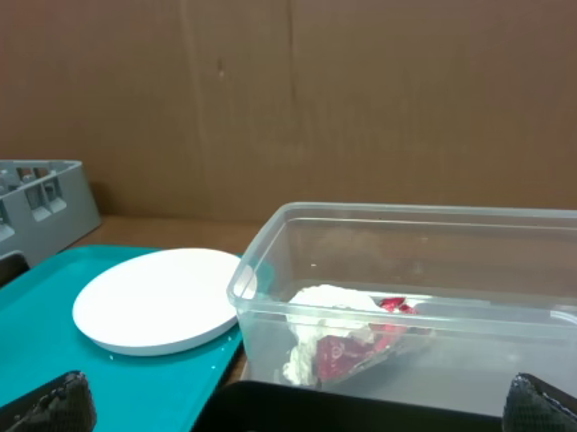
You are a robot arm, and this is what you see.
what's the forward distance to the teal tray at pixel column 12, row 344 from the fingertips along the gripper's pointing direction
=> 26.1 centimeters
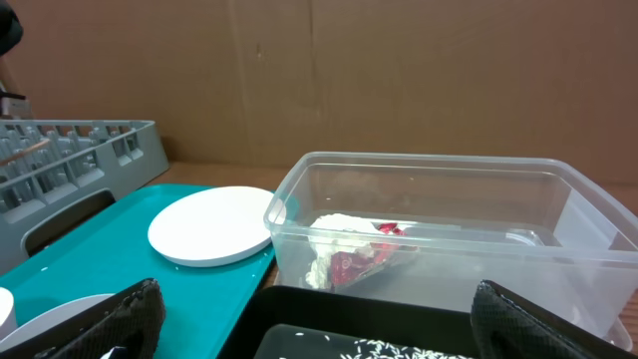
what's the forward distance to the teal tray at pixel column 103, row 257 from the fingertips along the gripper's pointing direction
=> 26.4 centimeters
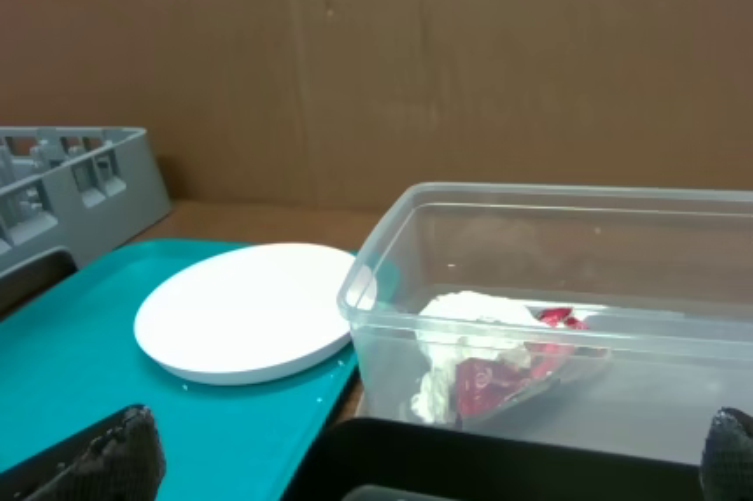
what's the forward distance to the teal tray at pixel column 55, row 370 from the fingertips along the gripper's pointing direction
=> 26.1 centimeters
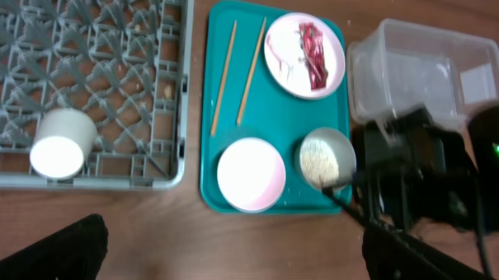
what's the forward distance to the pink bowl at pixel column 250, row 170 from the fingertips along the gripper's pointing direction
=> 32.6 centimeters
